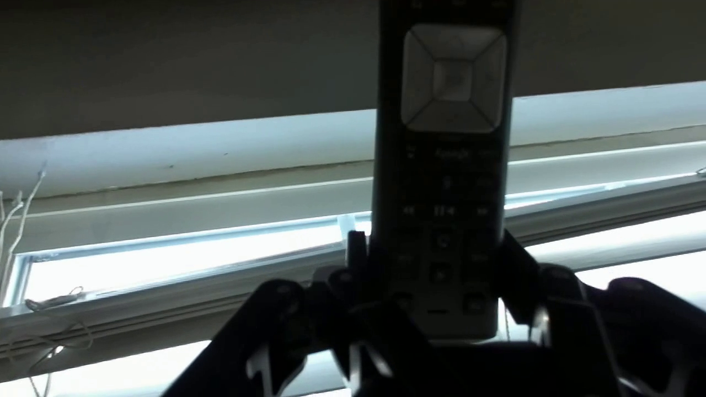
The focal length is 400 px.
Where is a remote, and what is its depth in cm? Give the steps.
Position in the image: (447, 37)
Edge pixels: (374, 166), (505, 172)
Apparent span = √((505 − 374)² + (172 − 166)²) = 131 px
True span ≈ 4.5 cm
Depth = focal length × true span / apparent span = 400 × 4.5 / 131 = 13.7 cm
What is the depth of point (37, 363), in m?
0.241
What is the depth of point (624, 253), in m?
0.289
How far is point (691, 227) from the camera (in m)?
0.298
